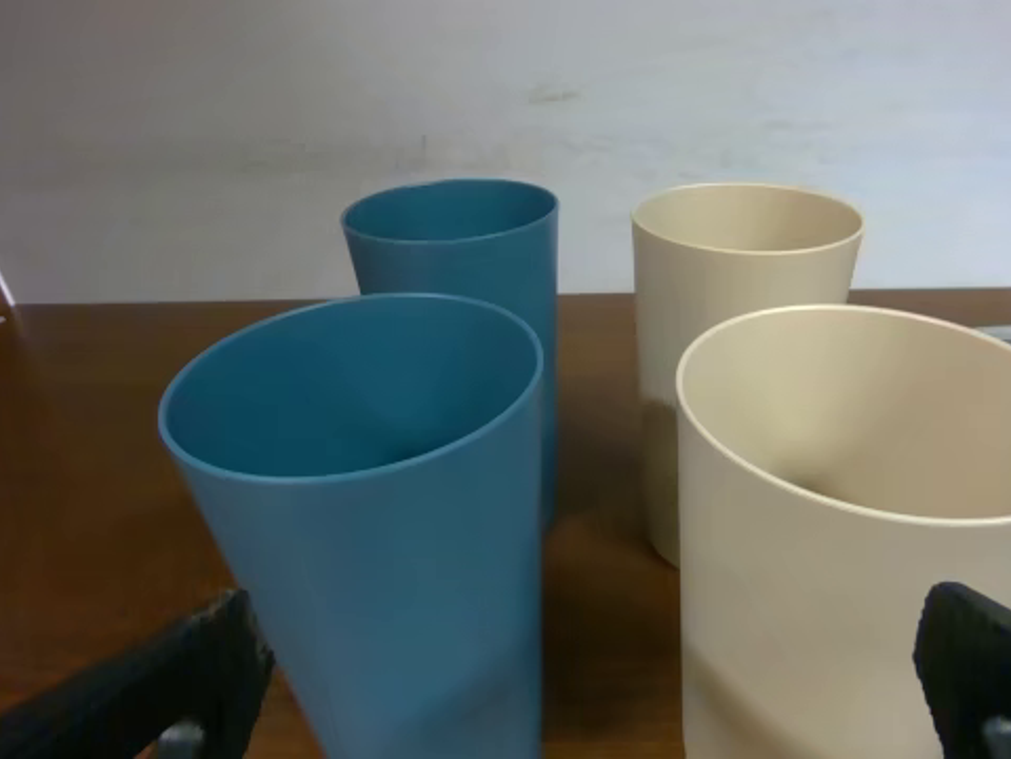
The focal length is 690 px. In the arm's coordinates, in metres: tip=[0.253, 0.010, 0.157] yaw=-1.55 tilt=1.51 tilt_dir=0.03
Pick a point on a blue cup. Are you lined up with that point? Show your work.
Blue cup: at (350, 418)
Spot straight below the gripper: below the image
Gap right in the image ≈ -0.077 m
Gap up in the image ≈ 0.109 m
Image right, in the arm's axes = (cos(yaw), sin(yaw)) = (cos(-1.55), sin(-1.55)) = (0.021, -1.000)
Image up, in the arm's axes = (-sin(yaw), cos(yaw)) = (1.000, 0.021)
Move = gap right · image right + gap up · image up = -0.077 · (0.021, -1.000) + 0.109 · (1.000, 0.021) = (0.107, 0.079) m
Target = tip + move = (0.253, 0.010) + (0.107, 0.079) = (0.360, 0.089) m
Distance to move = √(0.107² + 0.079²) = 0.133 m
Lined up (within 0.02 m)? 0.133 ≥ 0.02, so no
